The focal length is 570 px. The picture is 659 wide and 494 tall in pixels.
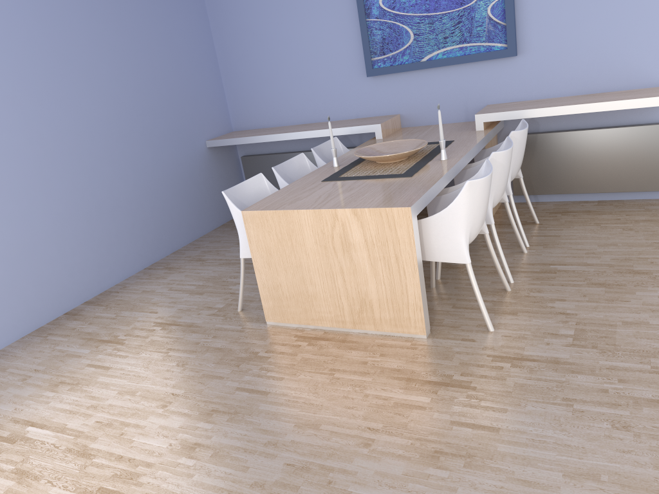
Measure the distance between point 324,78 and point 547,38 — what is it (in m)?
1.93

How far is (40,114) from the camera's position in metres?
3.97

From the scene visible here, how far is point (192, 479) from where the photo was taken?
7.37 feet

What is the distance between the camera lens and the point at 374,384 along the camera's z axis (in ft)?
8.71

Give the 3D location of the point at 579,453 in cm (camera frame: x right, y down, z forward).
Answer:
(89, 74, 204)

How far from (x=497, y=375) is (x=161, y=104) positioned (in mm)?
3760

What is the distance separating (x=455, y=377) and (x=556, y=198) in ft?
8.72

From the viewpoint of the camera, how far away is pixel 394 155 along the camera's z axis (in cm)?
360

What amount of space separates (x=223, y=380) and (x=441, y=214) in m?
1.39

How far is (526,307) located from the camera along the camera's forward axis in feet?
10.2

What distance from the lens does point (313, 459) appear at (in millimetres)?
2240

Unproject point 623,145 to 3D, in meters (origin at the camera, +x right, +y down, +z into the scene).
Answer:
(2.19, -0.76, 4.26)

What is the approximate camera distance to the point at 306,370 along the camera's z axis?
9.42 ft

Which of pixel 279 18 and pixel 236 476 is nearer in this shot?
pixel 236 476

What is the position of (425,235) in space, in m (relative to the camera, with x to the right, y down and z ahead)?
(0.49, -0.06, 2.93)

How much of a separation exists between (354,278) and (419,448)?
105 centimetres

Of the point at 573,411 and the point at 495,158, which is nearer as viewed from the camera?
the point at 573,411

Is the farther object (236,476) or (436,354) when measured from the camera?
(436,354)

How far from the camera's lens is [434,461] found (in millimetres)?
2119

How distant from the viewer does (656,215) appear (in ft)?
13.3

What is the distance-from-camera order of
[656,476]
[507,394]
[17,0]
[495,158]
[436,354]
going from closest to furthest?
[656,476], [507,394], [436,354], [495,158], [17,0]

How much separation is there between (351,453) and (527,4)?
360cm

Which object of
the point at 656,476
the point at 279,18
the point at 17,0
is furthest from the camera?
the point at 279,18
